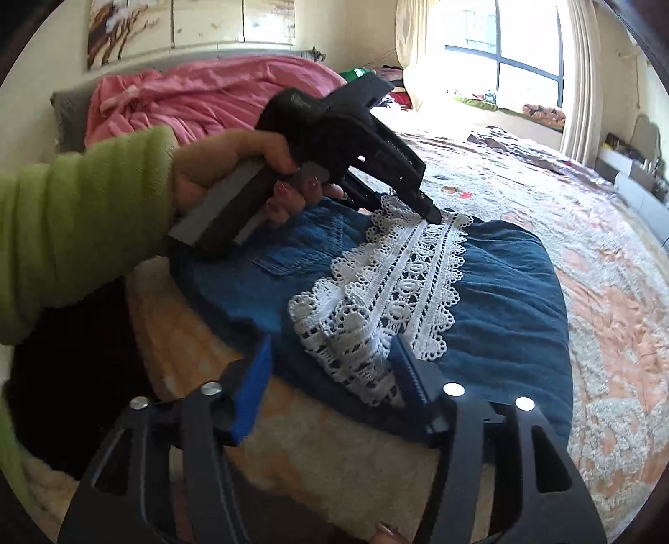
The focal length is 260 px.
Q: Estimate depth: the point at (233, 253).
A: About 19.4 cm.
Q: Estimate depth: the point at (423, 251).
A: About 18.7 cm.
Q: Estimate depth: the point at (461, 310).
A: About 14.2 cm.
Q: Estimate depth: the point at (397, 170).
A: About 17.6 cm.
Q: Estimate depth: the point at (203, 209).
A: About 15.3 cm.
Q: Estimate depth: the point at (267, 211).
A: About 17.8 cm.
